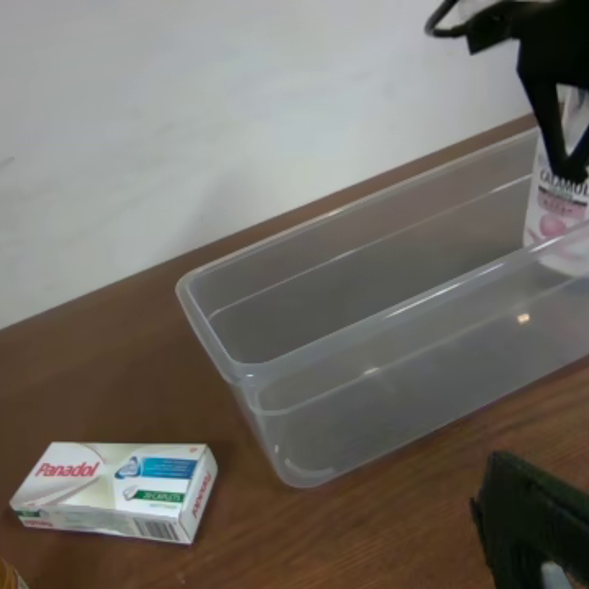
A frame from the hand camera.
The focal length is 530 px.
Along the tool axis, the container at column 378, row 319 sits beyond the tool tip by 0.15 meters.
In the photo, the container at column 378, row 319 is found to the right of the gripper.
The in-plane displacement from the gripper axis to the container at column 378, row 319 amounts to 0.07 meters right and 0.05 meters down.
